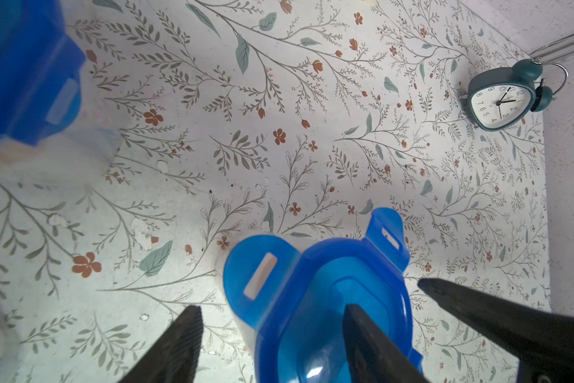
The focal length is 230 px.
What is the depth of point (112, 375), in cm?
18.1
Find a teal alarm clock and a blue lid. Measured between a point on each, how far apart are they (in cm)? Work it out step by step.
Teal alarm clock: at (502, 95), depth ~ 36.6 cm
Blue lid: at (27, 60), depth ~ 6.7 cm
Offset in the image plane ~ 44.9 cm
Depth offset = 36.6 - 6.7 = 29.9 cm
Distance = sqrt(offset in the image plane**2 + depth offset**2) = sqrt(44.9**2 + 29.9**2) = 53.9 cm
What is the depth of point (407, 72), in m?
0.34
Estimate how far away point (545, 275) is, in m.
0.48
